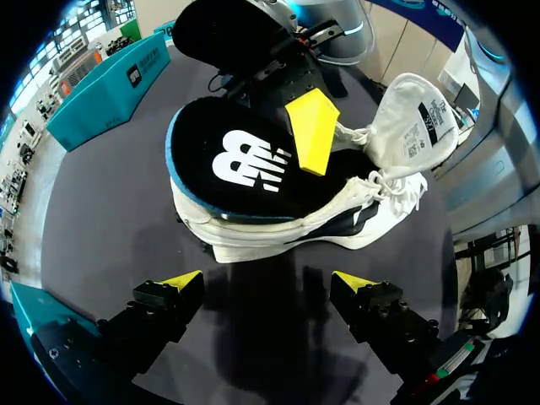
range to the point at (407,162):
10 cm
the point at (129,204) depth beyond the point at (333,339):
5 cm
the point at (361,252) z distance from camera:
19 cm
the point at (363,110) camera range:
30 cm
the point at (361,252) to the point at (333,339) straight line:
11 cm
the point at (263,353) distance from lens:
15 cm
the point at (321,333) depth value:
16 cm
